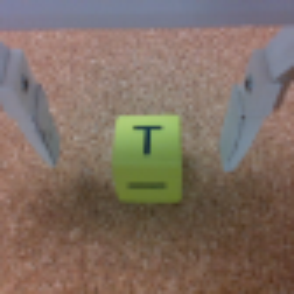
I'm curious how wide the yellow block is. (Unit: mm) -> 32
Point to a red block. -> Not in this picture.
